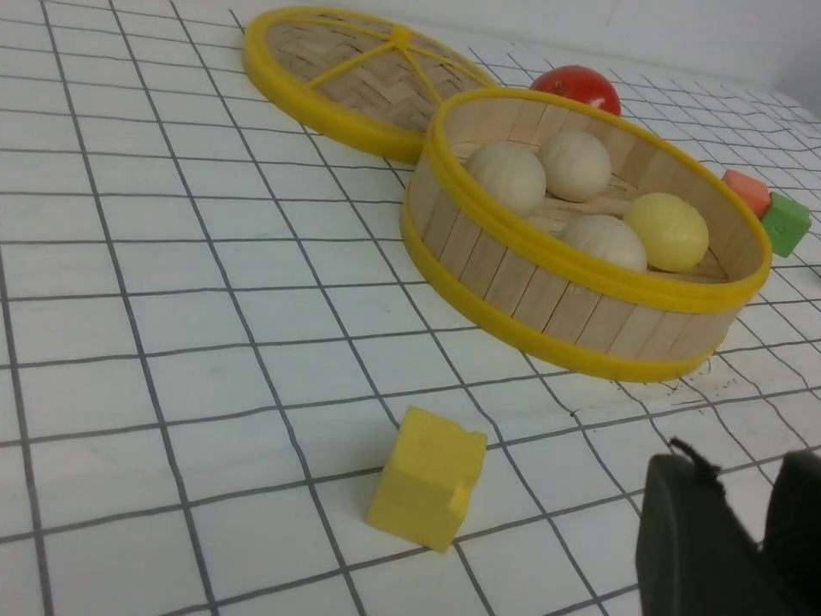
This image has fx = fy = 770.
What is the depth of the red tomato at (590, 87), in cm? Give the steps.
True size ≈ 5.8 cm
Edges: (544, 73), (618, 96)
Apparent size = sqrt((618 - 544)^2 + (96 - 73)^2) = 77 px
Depth = focal length * true size / apparent size = 770 * 5.8 / 77 = 58.0 cm
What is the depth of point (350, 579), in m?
0.279
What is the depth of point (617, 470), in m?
0.371
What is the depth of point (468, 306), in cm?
42.1
